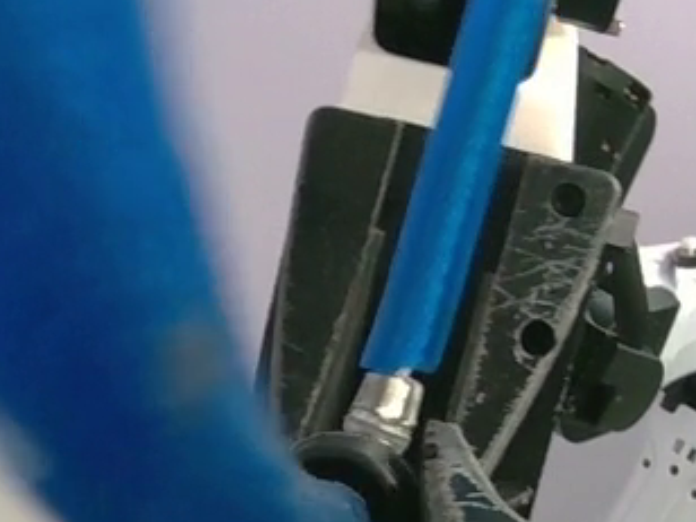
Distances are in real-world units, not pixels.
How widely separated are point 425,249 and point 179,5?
0.85m

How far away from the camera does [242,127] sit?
0.94 metres

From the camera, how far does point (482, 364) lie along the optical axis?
20.1cm

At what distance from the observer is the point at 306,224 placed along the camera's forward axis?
0.707 feet

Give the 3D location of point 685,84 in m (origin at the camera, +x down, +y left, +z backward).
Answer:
(-0.146, -0.282, -0.814)

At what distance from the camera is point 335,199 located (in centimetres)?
21.7

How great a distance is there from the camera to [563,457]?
0.89 meters

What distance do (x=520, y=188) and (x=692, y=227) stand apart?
0.67m

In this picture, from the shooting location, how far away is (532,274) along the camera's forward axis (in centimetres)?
20.9

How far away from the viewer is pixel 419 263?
0.448 feet

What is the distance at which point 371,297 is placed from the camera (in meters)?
0.21

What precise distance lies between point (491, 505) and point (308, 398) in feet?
0.29

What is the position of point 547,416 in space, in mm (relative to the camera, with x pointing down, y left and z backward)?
(36, -47, -223)

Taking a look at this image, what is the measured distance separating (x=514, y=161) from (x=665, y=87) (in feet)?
2.15

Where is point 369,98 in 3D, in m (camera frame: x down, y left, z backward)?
(-0.040, -0.005, -0.243)

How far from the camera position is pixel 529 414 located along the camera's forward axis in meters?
0.22
